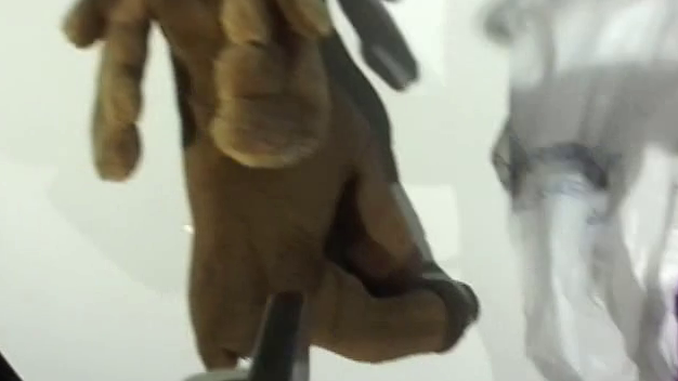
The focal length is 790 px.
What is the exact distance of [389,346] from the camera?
12.10 inches

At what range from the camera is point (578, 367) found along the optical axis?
0.271 metres

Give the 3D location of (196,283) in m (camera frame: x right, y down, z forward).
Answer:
(-0.048, 0.031, 0.268)

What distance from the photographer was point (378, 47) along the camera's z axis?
0.962 feet

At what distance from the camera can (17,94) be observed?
1.226ft

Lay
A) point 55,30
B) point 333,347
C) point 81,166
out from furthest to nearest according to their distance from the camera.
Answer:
point 81,166 > point 55,30 > point 333,347

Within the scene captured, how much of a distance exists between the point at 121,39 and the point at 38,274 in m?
0.246

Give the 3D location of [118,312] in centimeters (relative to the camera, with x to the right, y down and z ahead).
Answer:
(-12.2, 6.8, 44.4)

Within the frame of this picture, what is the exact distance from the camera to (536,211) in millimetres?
245

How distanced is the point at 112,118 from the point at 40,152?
6.43 inches

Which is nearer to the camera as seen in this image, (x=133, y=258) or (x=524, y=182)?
(x=524, y=182)

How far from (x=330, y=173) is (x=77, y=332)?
0.255 m

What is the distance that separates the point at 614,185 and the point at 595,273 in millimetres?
30

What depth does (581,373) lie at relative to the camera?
27.2cm

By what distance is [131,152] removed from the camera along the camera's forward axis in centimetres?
24.9

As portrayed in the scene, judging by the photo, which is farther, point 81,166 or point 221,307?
point 81,166

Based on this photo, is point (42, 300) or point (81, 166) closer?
point (81, 166)

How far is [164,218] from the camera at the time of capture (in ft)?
1.270

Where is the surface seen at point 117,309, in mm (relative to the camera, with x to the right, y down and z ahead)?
(-121, 65, 441)

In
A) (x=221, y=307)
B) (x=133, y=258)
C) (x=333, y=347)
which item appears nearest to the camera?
(x=221, y=307)

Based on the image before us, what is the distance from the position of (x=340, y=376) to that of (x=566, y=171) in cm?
20.5

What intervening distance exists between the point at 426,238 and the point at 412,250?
14 mm

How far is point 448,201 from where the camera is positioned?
1.054 feet
